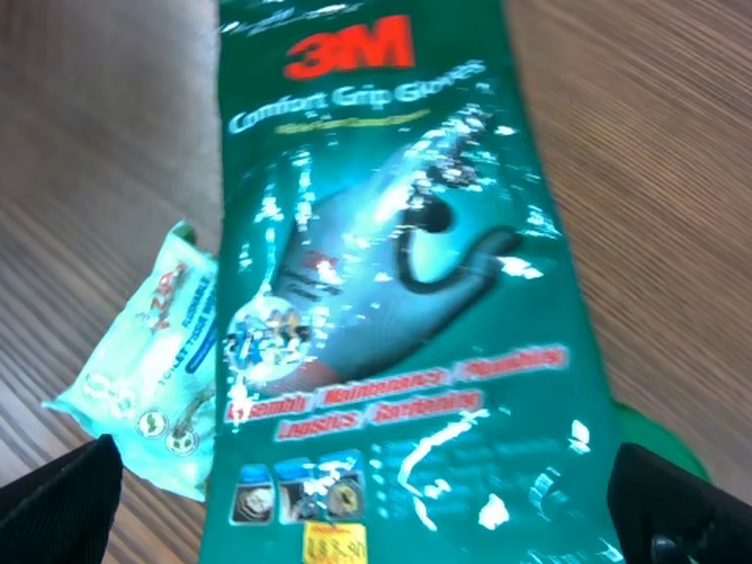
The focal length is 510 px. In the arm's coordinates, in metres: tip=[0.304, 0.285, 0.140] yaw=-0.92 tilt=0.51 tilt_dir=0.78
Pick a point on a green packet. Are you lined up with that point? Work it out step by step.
Green packet: at (420, 425)
Where the gripper would land: (381, 402)
Offset right in the picture ≈ 0.012 m
Offset up in the picture ≈ -0.006 m
Picture right, in the arm's axes = (cos(yaw), sin(yaw)) = (cos(-0.92), sin(-0.92)) = (0.606, -0.796)
Picture up, in the arm's axes = (-sin(yaw), cos(yaw)) = (0.796, 0.606)
Move = offset right × picture right + offset up × picture up = 0.012 × (0.606, -0.796) + (-0.006) × (0.796, 0.606) = (0.002, -0.013) m
New position = tip + move = (0.304, 0.285) + (0.002, -0.013) = (0.306, 0.272) m
Length of the move = √(0.002² + (-0.013)²) = 0.013 m
Lined up (within 0.02 m)? 0.013 < 0.02, so yes
